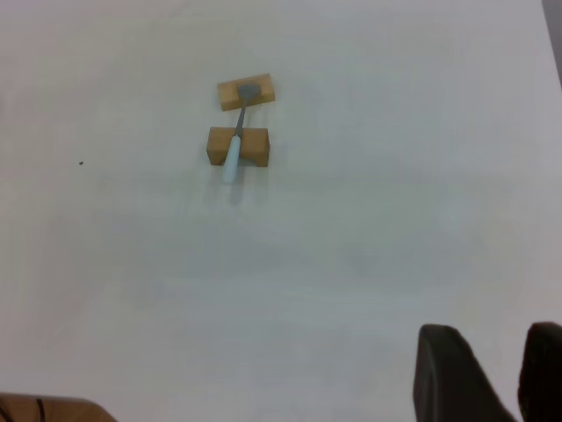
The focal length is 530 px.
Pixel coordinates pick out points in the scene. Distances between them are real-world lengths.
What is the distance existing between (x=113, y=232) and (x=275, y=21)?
331mm

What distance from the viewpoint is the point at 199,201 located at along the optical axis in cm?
55.2

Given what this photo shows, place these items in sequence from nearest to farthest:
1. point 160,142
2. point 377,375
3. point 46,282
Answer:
point 377,375, point 46,282, point 160,142

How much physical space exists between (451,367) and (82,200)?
52.0 centimetres

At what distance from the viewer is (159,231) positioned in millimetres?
539

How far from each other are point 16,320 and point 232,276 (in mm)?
204

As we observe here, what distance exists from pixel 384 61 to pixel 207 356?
1.276ft

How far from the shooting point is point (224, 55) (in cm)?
64.6

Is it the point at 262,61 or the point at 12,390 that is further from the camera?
the point at 262,61

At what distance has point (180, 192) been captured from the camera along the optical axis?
559 millimetres

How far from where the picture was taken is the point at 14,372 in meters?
0.480

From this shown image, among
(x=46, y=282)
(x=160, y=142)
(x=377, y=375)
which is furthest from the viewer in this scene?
(x=160, y=142)

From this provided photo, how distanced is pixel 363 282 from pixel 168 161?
0.805ft

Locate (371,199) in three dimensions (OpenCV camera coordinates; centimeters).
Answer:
(9.6, -1.7, 54.2)

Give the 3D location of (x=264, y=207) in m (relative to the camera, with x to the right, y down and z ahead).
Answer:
(-0.012, -0.009, 0.545)

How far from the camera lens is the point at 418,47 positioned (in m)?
0.633

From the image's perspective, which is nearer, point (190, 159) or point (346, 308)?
point (346, 308)

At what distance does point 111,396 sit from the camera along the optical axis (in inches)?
18.33

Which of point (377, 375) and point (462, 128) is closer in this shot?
point (377, 375)

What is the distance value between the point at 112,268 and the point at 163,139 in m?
0.157

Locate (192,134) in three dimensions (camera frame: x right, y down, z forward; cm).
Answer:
(-9.3, -9.1, 59.4)

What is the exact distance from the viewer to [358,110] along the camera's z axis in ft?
1.955

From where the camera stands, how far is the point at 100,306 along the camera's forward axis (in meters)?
0.505
